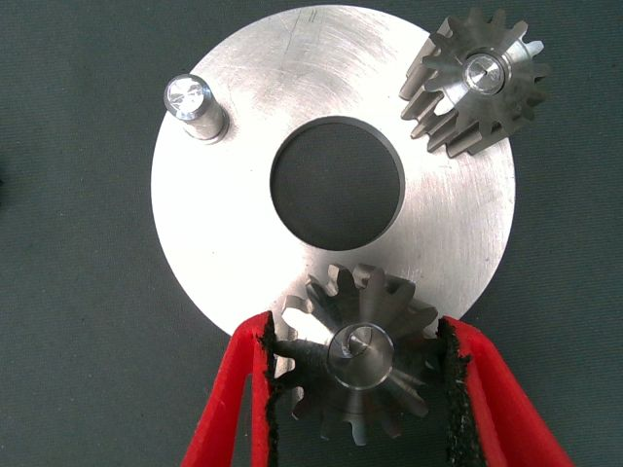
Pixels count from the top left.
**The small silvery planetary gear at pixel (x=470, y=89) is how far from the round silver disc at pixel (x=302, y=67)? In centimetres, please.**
Approximately 6.1 cm.

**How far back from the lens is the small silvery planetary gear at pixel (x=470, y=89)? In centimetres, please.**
Approximately 11.5 cm.

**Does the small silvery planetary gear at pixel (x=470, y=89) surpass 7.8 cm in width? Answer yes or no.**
No.

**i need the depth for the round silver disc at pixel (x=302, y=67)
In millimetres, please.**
Approximately 139 mm.

